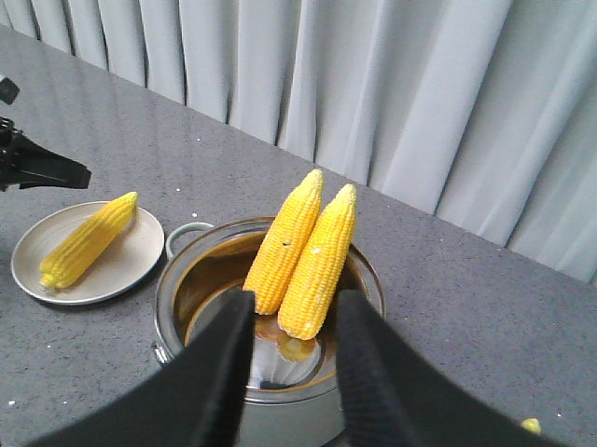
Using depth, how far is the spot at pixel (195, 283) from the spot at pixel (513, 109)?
19.2 inches
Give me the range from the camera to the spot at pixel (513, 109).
25.3 inches
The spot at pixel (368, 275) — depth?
19.8 inches
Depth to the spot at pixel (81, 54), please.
45.9 inches
